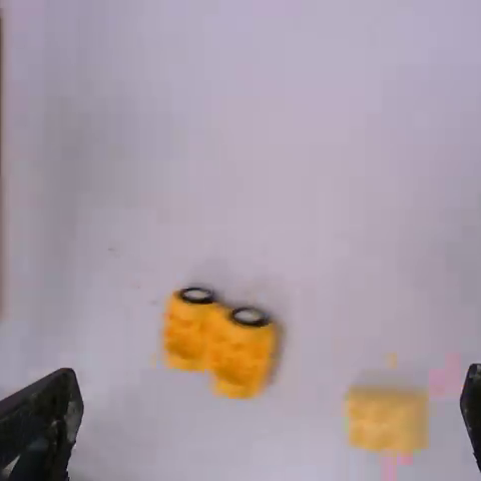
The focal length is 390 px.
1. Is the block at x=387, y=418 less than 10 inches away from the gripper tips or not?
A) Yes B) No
A
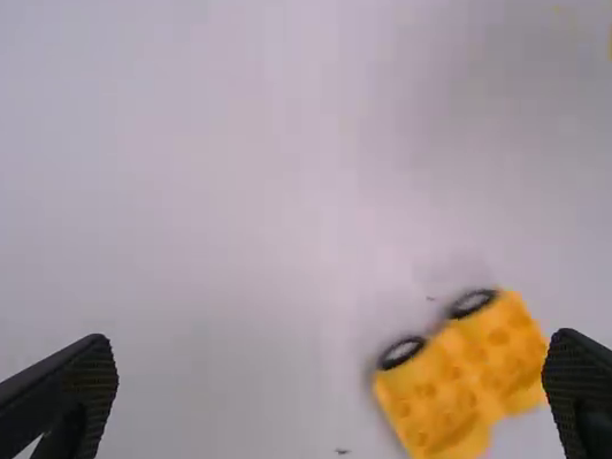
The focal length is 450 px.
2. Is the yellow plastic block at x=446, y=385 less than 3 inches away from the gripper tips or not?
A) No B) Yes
A
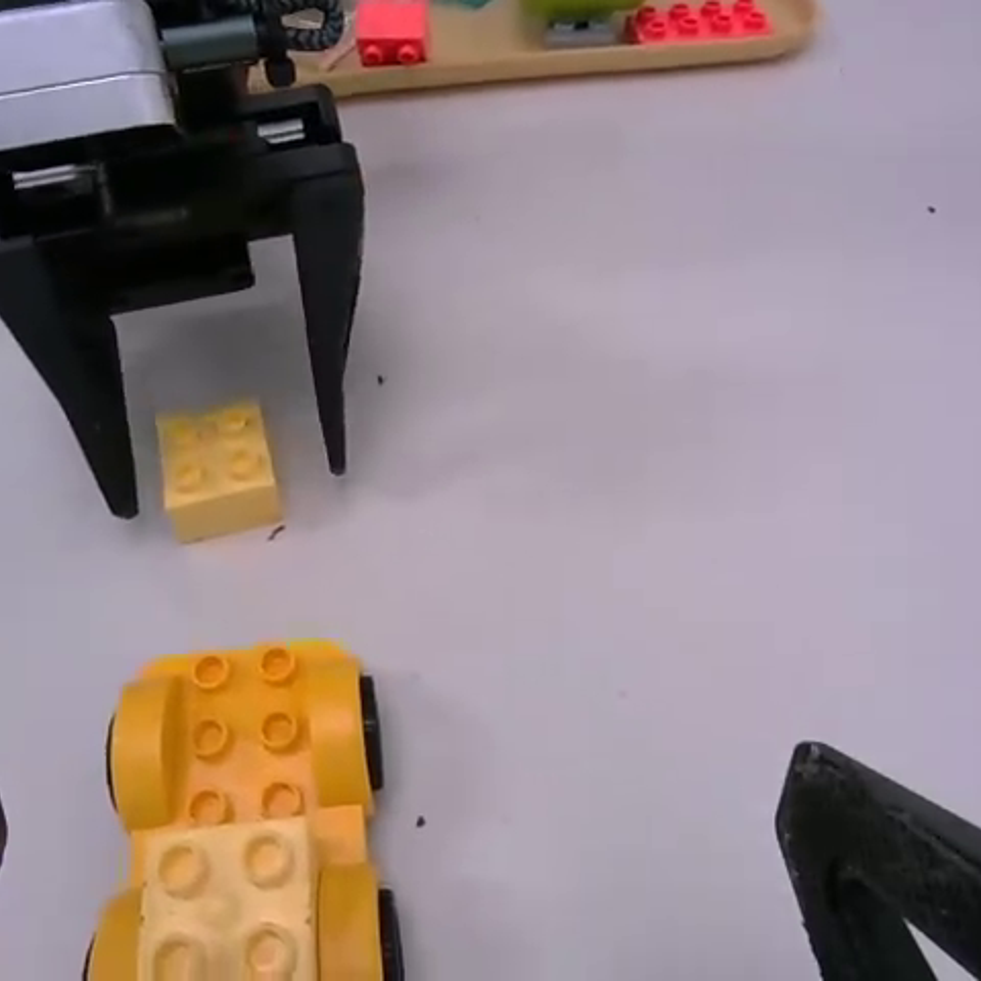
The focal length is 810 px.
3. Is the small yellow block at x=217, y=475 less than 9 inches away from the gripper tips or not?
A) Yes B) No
A
